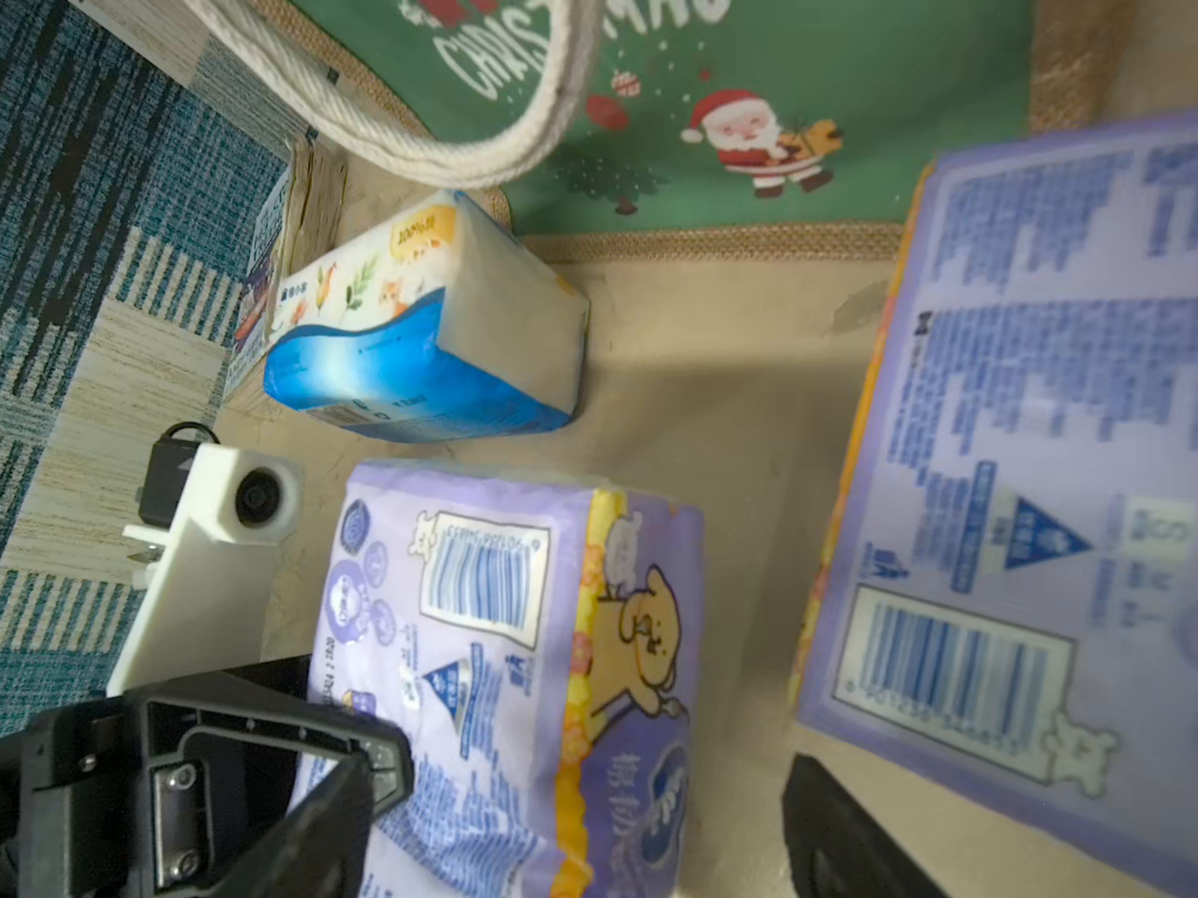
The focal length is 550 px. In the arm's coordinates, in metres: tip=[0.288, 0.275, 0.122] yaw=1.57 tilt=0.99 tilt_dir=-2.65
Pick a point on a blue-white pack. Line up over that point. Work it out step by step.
Blue-white pack: at (430, 339)
Spot straight below the gripper: (692, 776)
Gap right in the image ≈ -0.077 m
Gap up in the image ≈ 0.127 m
Image right, in the arm's axes = (cos(yaw), sin(yaw)) = (cos(1.57), sin(1.57)) = (0.001, 1.000)
Image up, in the arm's axes = (-sin(yaw), cos(yaw)) = (-1.000, 0.001)
Move = gap right × image right + gap up × image up = -0.077 × (0.001, 1.000) + 0.127 × (-1.000, 0.001) = (-0.127, -0.077) m
New position = tip + move = (0.288, 0.275) + (-0.127, -0.077) = (0.161, 0.198) m
Length of the move = √((-0.127)² + (-0.077)²) = 0.149 m
Lined up already (within 0.02 m)? 0.149 ≥ 0.02, so no
